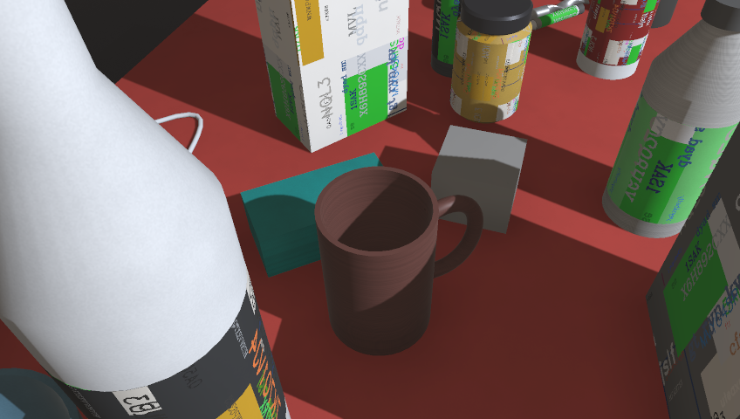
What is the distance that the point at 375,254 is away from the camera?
11.32 inches

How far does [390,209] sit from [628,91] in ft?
1.027

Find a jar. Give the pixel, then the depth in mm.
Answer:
(489, 58), 458 mm

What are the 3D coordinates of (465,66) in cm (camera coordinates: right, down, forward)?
(7.8, -11.6, 47.5)

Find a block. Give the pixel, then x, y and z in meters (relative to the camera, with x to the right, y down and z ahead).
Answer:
(480, 173), at (0.076, -0.025, 0.401)

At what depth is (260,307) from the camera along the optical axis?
38.4cm

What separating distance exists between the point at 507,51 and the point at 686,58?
0.145m

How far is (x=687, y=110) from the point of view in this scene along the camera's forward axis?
340mm

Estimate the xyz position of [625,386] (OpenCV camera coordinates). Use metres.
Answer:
(0.149, 0.103, 0.338)

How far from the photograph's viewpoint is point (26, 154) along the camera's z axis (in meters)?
0.138

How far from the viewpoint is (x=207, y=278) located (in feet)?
0.578

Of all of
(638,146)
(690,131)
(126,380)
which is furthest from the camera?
(638,146)

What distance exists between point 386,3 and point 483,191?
16.3 centimetres

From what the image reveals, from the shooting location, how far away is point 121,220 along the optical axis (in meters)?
0.152

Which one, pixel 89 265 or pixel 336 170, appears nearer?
pixel 89 265

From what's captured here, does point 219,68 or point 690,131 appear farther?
point 219,68

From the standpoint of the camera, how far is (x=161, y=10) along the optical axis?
2.637 metres

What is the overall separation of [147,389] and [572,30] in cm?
57.1

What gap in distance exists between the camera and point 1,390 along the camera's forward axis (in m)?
0.240
